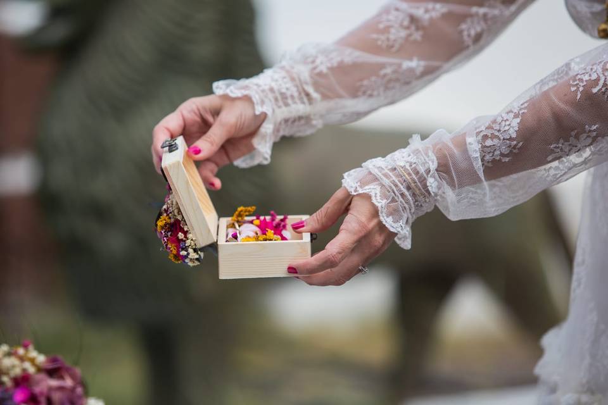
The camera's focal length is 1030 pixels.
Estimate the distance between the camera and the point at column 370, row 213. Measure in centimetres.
Around 87 centimetres.
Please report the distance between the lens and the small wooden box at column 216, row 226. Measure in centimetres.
Around 96 centimetres.
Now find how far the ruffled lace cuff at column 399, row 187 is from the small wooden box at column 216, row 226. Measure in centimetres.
Around 18 centimetres.
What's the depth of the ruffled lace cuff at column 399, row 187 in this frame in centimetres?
Around 88 centimetres.
